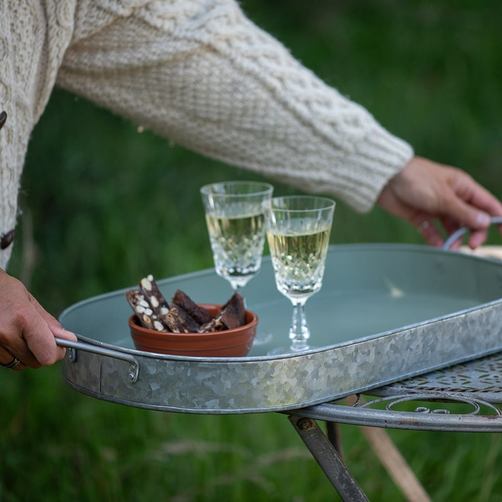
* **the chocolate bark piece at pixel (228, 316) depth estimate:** 110 centimeters
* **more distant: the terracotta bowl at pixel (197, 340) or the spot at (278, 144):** the spot at (278, 144)
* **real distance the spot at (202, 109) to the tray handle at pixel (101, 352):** 45 centimeters
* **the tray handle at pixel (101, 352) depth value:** 101 centimeters
